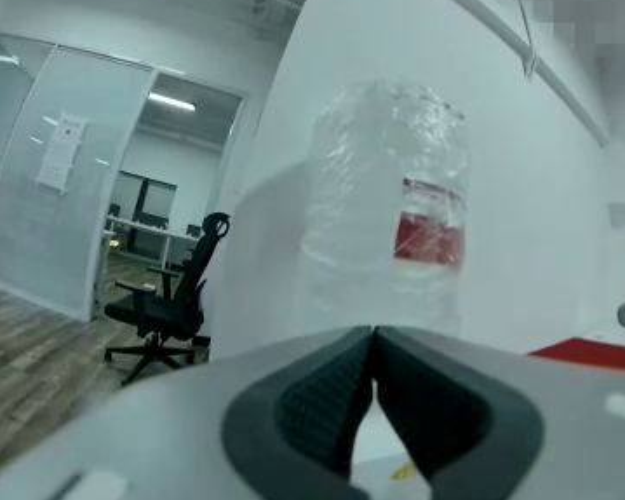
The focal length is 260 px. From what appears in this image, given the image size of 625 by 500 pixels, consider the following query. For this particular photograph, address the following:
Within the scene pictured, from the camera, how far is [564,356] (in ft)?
2.404

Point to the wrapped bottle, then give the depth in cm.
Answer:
(387, 194), 29.7 cm

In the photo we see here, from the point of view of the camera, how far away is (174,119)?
415.2cm

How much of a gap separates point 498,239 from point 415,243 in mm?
646

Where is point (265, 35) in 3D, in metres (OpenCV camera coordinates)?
(-0.610, -2.239, 2.264)

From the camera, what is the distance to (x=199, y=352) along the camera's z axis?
6.953 feet

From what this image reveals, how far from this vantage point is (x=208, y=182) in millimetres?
4811

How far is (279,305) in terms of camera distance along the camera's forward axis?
53.1 cm

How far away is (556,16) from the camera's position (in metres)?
0.886

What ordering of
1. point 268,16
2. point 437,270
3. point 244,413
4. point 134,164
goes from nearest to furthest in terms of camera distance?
point 244,413 < point 437,270 < point 268,16 < point 134,164

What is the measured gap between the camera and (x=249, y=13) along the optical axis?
2.035 m

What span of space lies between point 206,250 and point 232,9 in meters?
2.430

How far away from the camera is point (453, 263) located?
1.006 feet

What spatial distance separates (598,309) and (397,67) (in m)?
1.898

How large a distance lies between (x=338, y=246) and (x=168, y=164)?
5.317 meters

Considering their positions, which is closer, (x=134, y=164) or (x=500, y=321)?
(x=500, y=321)

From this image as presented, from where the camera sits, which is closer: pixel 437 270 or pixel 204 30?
pixel 437 270

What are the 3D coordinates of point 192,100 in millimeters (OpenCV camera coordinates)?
(-1919, -2167, 3512)
